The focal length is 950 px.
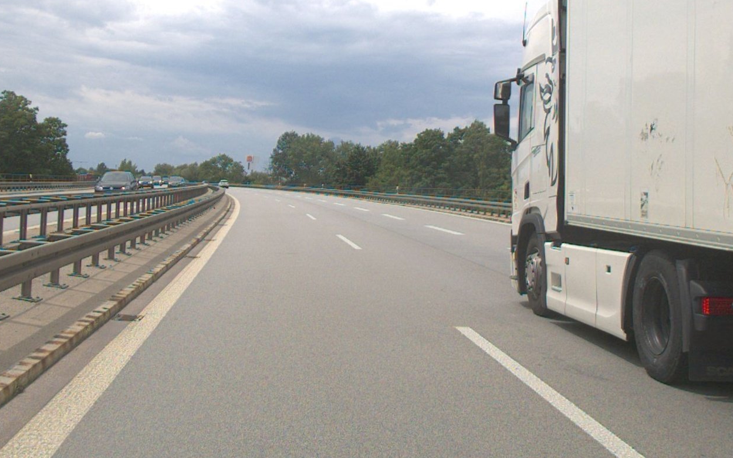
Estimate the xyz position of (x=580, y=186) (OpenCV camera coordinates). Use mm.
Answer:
(2181, -420, 9833)

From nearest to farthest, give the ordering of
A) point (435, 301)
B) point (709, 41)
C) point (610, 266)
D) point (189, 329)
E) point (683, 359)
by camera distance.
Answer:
point (709, 41)
point (683, 359)
point (610, 266)
point (189, 329)
point (435, 301)

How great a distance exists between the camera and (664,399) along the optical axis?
6.96 metres

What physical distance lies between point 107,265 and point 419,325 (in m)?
6.09

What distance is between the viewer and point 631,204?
8309mm

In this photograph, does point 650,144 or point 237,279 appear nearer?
point 650,144

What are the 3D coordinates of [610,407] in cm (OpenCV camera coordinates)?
(168, 117, 673)

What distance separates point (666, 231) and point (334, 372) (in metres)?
2.81

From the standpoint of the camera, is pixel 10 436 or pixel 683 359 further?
pixel 683 359

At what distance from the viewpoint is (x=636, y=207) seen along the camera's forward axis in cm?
822

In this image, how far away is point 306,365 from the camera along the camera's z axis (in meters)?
7.98

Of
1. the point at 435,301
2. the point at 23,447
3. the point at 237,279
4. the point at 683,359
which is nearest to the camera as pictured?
the point at 23,447

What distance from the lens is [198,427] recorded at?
590 centimetres

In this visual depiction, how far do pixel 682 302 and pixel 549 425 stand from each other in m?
1.73

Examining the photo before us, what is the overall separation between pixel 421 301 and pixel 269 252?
26.6ft

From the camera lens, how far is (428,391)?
709 centimetres

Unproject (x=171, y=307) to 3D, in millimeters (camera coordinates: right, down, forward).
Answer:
(-2373, 911, 11421)

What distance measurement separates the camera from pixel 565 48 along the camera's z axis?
10.6 m

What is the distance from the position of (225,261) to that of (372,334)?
8.82m

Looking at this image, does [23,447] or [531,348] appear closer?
[23,447]

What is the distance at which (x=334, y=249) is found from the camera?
70.0ft

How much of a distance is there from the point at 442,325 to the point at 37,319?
4.20 metres

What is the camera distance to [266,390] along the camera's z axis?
6986 mm
